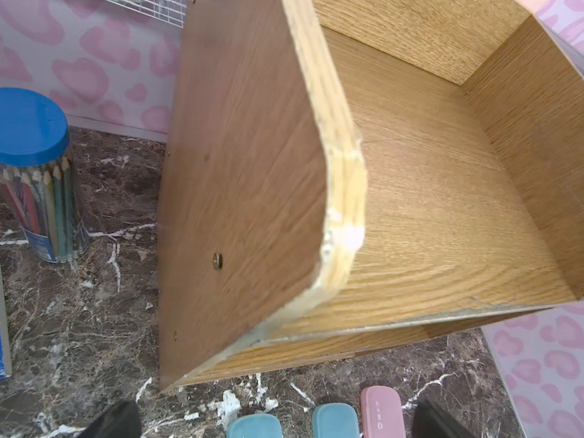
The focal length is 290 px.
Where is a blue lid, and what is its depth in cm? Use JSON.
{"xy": [14, 122], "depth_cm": 23.6}
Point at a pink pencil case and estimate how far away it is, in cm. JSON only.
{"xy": [384, 428], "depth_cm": 47.5}
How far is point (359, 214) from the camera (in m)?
0.063
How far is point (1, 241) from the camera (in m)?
0.372
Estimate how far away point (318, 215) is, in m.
0.064
